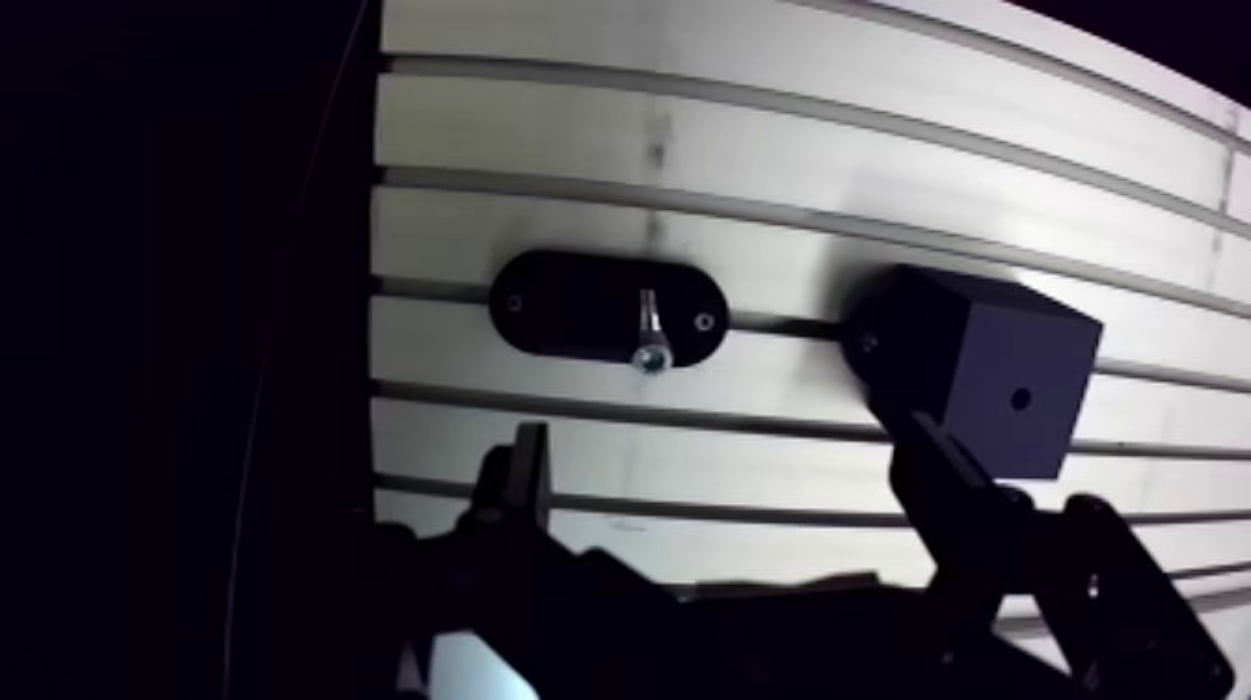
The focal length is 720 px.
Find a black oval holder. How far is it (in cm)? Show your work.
Position in the image: (559, 304)
Edges: (489, 294), (730, 327)
Size in the image = √((730 - 489)² + (327 - 294)²) = 243 px
Physical size ≈ 10.6 cm
Distance from the camera = focal length × physical size / size in the image = 720 × 10.6 / 243 = 31.4 cm
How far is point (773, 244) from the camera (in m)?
0.309
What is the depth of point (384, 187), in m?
0.299
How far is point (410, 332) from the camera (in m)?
0.320
